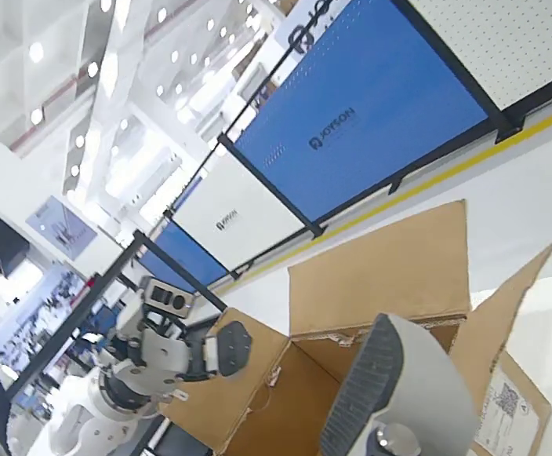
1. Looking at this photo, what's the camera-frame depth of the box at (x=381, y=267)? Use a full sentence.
The camera sees the box at (x=381, y=267) at a depth of 50.6 cm.
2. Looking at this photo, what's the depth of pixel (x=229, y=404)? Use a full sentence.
The camera sees pixel (x=229, y=404) at a depth of 55.7 cm.
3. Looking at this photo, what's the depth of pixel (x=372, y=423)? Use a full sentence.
The camera sees pixel (x=372, y=423) at a depth of 7.7 cm.
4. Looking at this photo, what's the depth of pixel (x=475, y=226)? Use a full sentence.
The camera sees pixel (x=475, y=226) at a depth of 191.4 cm.
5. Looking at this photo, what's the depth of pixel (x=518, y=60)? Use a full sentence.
The camera sees pixel (x=518, y=60) at a depth of 216.7 cm.
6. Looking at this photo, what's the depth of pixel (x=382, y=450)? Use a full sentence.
The camera sees pixel (x=382, y=450) at a depth of 7.2 cm.
